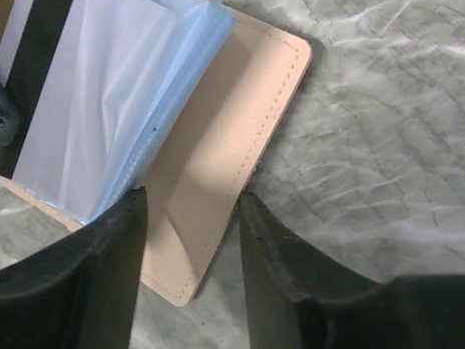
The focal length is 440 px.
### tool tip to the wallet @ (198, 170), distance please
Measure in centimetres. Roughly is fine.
About 1cm.

